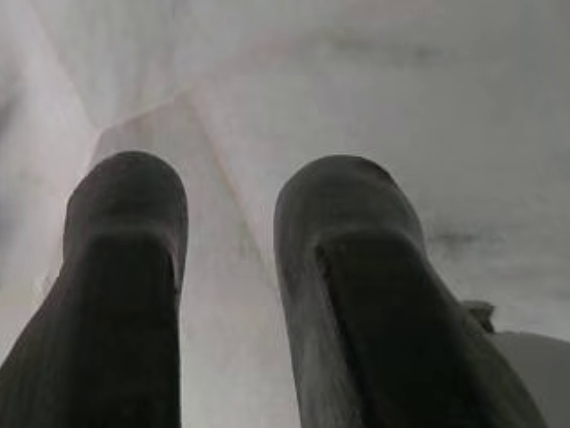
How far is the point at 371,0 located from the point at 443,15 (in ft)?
0.194

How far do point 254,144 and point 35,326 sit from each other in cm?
53.4

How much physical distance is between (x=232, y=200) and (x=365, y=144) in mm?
121

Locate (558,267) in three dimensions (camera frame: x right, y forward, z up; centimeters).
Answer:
(22.0, 63.5, -4.2)

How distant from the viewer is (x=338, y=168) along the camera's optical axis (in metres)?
0.105

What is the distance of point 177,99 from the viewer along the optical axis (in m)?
0.614

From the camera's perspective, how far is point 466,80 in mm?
614

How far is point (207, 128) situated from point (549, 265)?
30.3cm

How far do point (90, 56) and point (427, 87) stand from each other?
11.23 inches

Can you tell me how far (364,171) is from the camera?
0.104 meters

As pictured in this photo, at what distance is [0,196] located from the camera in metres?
0.624

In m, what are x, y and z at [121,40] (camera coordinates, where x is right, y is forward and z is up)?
(-0.141, 0.607, 0.150)

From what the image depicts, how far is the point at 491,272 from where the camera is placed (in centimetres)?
63.5

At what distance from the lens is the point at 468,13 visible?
23.89 inches

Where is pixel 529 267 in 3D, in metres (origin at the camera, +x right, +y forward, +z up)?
(0.198, 0.635, -0.042)

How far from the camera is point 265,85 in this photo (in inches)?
24.13

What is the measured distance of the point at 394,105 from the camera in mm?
616

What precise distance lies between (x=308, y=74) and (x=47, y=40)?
22.8cm
